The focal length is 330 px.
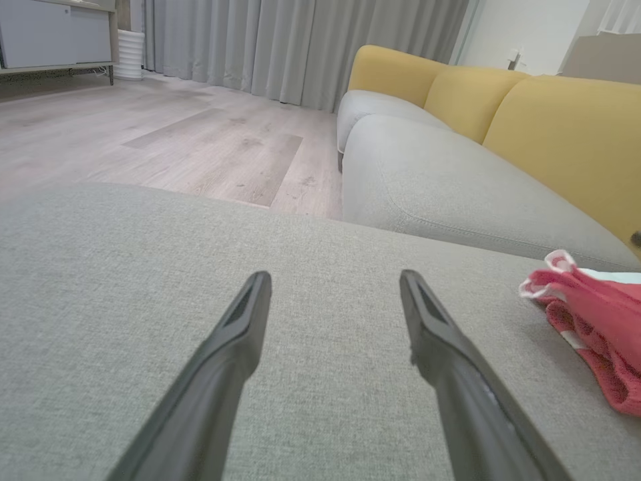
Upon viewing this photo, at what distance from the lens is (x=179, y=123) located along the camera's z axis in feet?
6.27

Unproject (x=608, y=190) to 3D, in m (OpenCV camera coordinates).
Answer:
(0.719, -0.126, 0.772)

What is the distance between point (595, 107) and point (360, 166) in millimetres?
687

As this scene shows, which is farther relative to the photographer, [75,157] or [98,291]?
[75,157]

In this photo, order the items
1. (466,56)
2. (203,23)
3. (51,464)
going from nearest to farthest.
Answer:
(51,464) → (466,56) → (203,23)

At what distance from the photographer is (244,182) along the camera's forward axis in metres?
1.37

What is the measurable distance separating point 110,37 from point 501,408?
301.2 centimetres

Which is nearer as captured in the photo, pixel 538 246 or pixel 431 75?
pixel 538 246

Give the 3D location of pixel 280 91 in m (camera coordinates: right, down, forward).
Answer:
(-0.395, -1.494, 3.341)

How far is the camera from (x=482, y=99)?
1569 mm

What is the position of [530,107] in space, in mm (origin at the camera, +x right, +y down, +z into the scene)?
(786, -500, 1194)

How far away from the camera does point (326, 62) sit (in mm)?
3224

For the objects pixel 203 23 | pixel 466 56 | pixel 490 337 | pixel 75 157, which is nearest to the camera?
pixel 490 337

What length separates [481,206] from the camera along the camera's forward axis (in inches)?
23.75

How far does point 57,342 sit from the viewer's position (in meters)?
0.17

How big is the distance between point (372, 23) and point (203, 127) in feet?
6.92

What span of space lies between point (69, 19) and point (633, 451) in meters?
2.73

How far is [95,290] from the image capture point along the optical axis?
0.21m

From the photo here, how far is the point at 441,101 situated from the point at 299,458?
238.9cm

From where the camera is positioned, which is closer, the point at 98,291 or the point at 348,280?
the point at 98,291

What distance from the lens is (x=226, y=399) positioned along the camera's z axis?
0.07m

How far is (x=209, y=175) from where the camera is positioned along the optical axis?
135.9 centimetres

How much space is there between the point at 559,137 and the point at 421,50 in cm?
261.8
